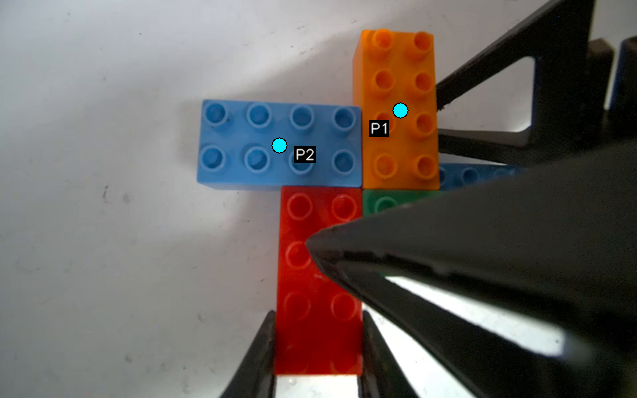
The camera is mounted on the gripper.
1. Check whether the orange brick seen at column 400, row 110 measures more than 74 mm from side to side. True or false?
False
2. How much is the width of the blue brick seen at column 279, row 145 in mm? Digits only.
32
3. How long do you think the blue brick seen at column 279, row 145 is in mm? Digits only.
62
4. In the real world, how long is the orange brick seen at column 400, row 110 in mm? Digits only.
60
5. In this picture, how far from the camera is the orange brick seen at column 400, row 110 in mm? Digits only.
90
